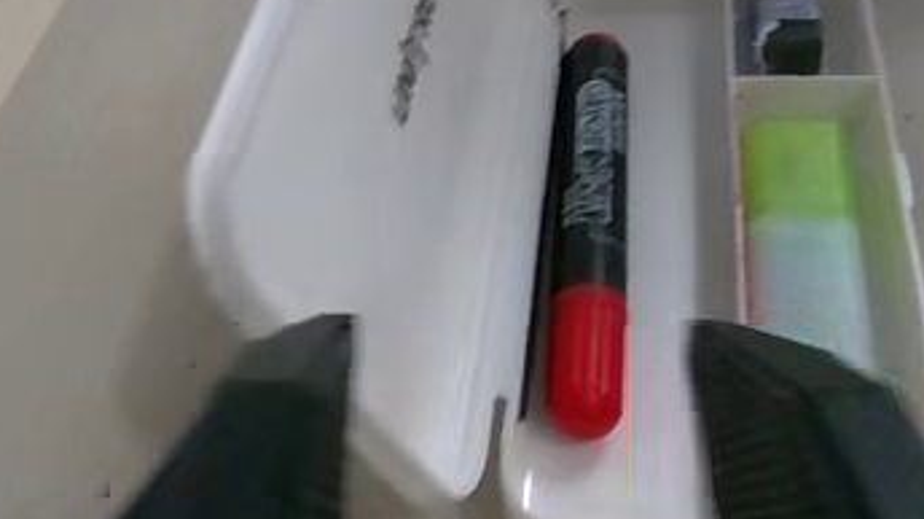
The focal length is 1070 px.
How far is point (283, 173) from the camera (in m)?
0.164
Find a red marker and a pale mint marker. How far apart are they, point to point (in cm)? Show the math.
Red marker: pixel (589, 248), depth ~ 23.4 cm
Pale mint marker: pixel (804, 227), depth ~ 24.5 cm
Difference in the image plane ~ 5.2 cm
Depth difference = 24.5 - 23.4 = 1.1 cm
Straight-line distance = sqrt(difference in the image plane**2 + depth difference**2) = sqrt(5.2**2 + 1.1**2) = 5.3 cm
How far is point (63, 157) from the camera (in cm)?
30.5
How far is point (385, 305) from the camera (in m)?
0.188
